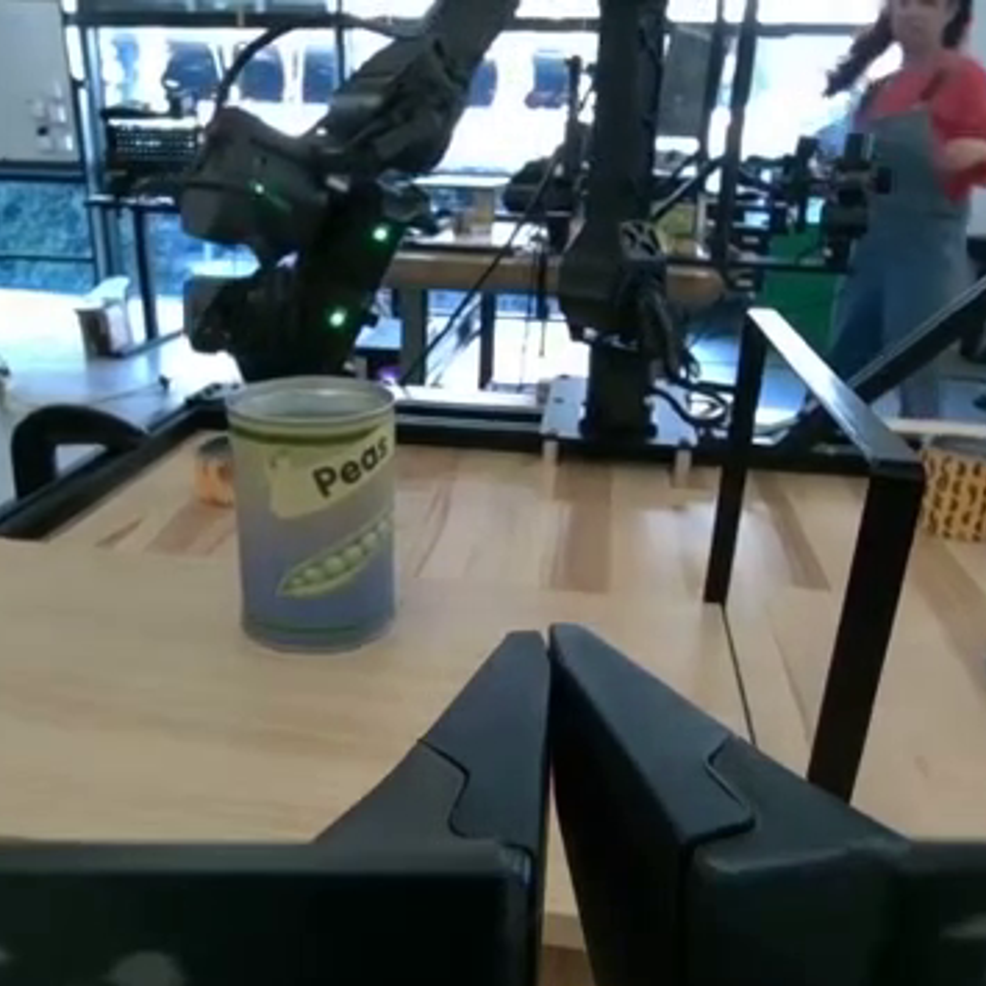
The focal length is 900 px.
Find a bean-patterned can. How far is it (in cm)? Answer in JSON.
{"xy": [312, 426], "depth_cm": 33.0}
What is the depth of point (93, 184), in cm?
387.3
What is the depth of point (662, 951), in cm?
6.5
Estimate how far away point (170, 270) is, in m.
3.936
